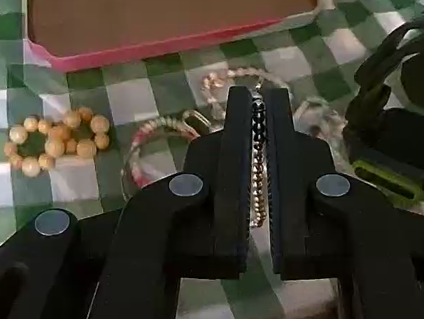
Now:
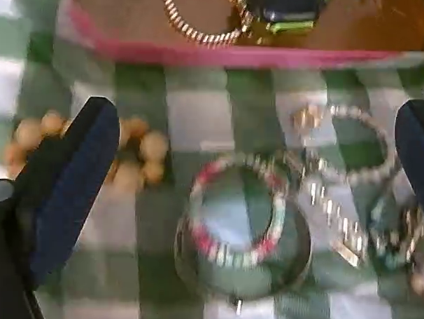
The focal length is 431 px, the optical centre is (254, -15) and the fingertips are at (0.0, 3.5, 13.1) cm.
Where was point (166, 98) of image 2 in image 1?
[106, 89]
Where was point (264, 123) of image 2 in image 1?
[179, 92]
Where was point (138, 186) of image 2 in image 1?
[94, 152]
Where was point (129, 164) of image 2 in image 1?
[85, 138]
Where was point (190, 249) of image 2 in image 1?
[134, 190]
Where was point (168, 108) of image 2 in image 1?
[107, 95]
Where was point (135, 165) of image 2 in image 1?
[89, 138]
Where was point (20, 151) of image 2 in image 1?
[14, 146]
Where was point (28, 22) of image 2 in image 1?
[3, 61]
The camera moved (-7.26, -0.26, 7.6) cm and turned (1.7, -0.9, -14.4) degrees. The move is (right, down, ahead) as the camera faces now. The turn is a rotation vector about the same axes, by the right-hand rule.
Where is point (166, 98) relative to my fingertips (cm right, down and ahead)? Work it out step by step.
In image 1: (106, 89)
Lens distortion: too large to triangulate
Depth by eye ≈ 20.9 cm
Right of the camera ≈ -4.4 cm
Down from the camera ≈ 5.7 cm
Offset = (right, down, depth) - fingertips = (-4.4, 5.7, 20.9) - (0.0, 3.5, 13.1) = (-4.4, 2.2, 7.8) cm
Between the fingers? no
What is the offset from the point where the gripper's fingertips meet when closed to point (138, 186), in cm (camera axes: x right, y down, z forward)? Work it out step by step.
In image 1: (94, 152)
Lens distortion: too large to triangulate
Depth by eye ≈ 17.1 cm
Right of the camera ≈ -5.1 cm
Down from the camera ≈ 8.8 cm
Offset = (right, down, depth) - fingertips = (-5.1, 8.8, 17.1) - (0.0, 3.5, 13.1) = (-5.1, 5.3, 4.0) cm
Between the fingers? no
